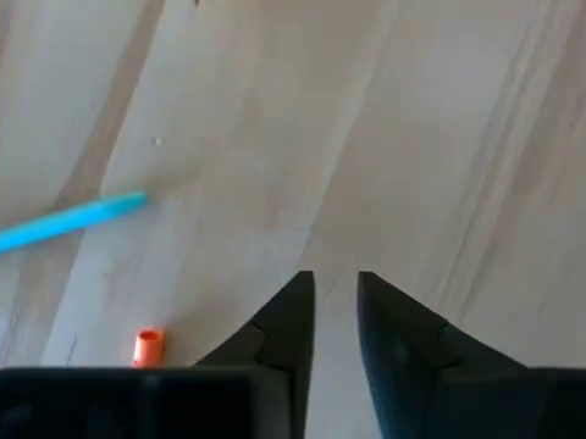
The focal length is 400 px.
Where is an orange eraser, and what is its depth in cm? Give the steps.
Location: (148, 348)
Edges: (134, 348), (165, 348)
Size in pixels = 165 - 134 = 31 px
Actual size ~ 1.2 cm
Distance from the camera = focal length * actual size / size in pixels = 400 * 1.2 / 31 = 15.5 cm
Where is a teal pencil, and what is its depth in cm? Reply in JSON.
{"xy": [34, 232], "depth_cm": 16.1}
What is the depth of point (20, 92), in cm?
16.2
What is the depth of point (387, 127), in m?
0.15
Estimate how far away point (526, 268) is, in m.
0.15
